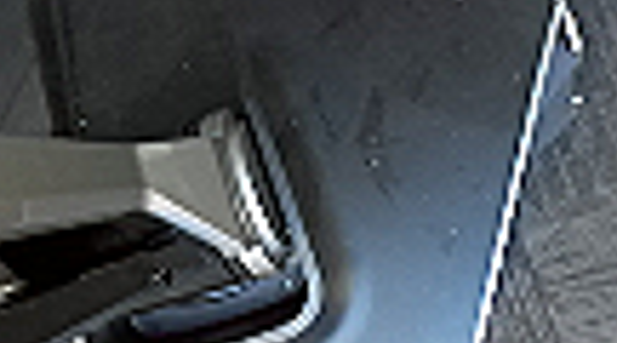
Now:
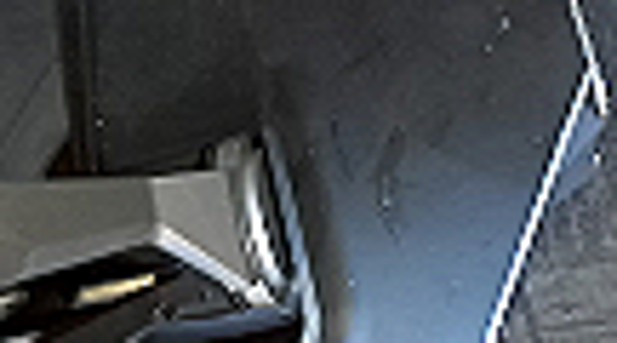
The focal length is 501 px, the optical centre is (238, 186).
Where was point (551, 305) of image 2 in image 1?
[552, 259]
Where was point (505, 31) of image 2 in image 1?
out of view
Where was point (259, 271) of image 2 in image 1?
[255, 236]
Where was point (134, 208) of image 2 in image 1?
[121, 173]
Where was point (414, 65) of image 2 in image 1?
[386, 24]
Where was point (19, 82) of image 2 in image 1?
[0, 89]
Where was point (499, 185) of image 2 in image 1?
[483, 130]
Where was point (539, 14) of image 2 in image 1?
out of view
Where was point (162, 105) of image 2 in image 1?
[144, 95]
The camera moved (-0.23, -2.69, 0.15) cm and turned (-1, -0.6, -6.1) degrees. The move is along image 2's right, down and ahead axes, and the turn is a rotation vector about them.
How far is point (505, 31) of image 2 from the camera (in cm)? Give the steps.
Match in image 1: out of view, so can't triangulate
Estimated depth ≈ 36.6 cm
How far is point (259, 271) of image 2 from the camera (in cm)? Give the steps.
Match in image 1: (255, 236)
Lens distortion: small
Corrected for the turn = (255, 236) rotated by (1, 0.6, 6.1) degrees = (255, 229)
Parallax in y = 229 − 271 = -42 px
Pixels from centre = 229 − 186 = 43 px
Depth = (focal length × move down − pixels from centre × move ahead) / parallax = (501 × (-2.69) − 43 × 0.15) / (-42) = (-1347.69 − 6.45) / (-42) = -1354.14 / (-42) = 32.2 cm
